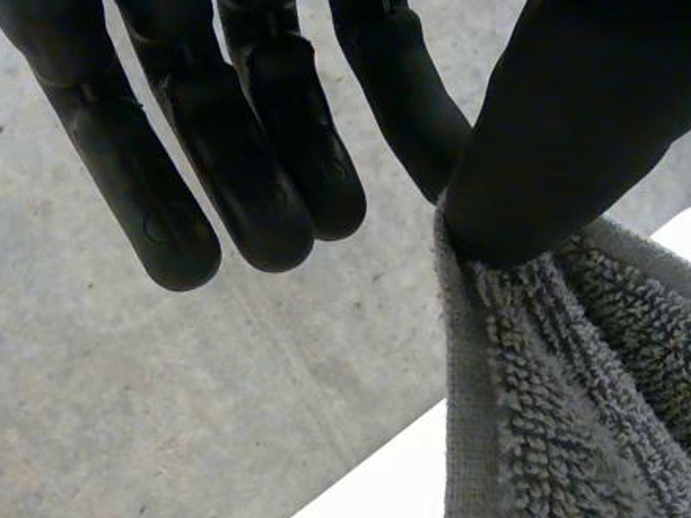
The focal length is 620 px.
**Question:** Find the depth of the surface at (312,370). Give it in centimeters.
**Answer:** 68.6 cm.

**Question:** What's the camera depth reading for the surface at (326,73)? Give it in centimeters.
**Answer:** 73.2 cm.

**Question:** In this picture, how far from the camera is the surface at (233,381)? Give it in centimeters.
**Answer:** 65.3 cm.

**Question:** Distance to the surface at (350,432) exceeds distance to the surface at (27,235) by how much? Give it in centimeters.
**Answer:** 10.1 cm.

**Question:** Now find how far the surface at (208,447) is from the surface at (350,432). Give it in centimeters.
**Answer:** 15.9 cm.

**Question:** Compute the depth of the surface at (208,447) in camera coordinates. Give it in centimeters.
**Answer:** 63.6 cm.

